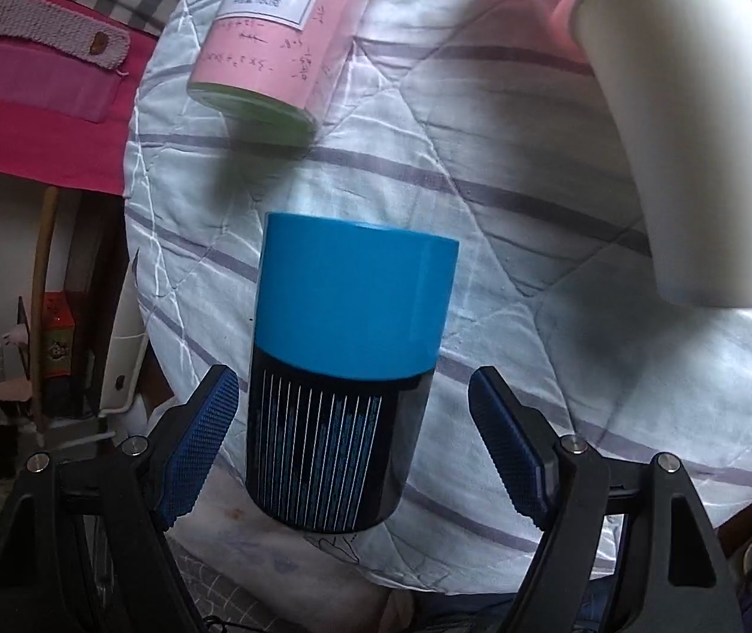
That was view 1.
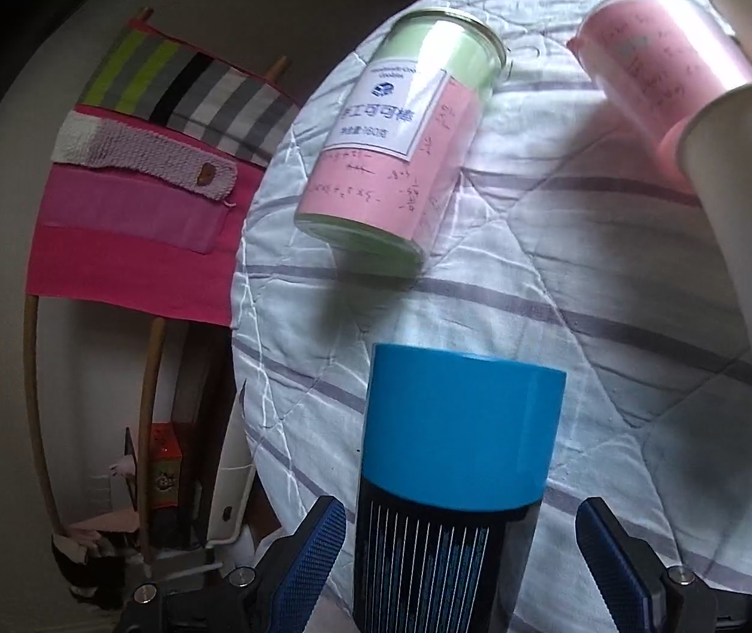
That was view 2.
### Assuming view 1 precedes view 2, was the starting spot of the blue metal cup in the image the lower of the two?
no

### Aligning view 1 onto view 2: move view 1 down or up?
down

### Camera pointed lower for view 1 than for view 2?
yes

